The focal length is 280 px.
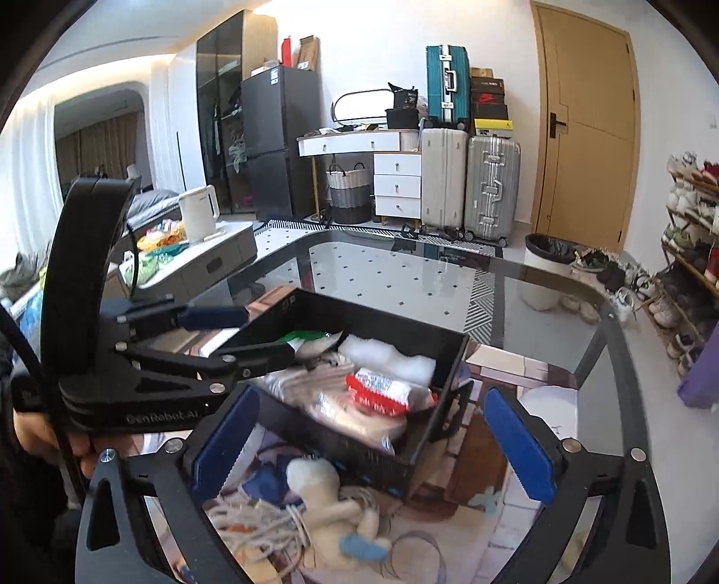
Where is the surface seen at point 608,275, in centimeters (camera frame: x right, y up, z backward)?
(147.0, 22.6, -124.8)

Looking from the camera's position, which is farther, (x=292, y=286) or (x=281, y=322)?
(x=292, y=286)

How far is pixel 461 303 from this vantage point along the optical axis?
405 mm

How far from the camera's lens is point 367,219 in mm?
2162

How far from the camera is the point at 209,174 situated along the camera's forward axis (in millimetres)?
2402

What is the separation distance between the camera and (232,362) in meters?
0.130

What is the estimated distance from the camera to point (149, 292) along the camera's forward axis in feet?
2.288

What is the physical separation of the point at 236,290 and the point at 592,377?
1.823 ft

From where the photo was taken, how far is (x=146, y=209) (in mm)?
1420

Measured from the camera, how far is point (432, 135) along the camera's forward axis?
1.495m

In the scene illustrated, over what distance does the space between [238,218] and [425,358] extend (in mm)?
2858

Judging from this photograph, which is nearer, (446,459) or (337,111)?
(446,459)

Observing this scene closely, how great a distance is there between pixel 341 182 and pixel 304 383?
6.650 feet

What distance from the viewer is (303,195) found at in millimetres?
2216

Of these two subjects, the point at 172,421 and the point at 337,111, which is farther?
the point at 337,111

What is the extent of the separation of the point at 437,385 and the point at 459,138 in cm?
174.6

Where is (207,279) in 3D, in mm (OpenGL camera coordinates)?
(-638, 124, -920)

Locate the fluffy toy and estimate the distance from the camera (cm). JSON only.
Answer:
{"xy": [333, 508], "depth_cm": 12.5}
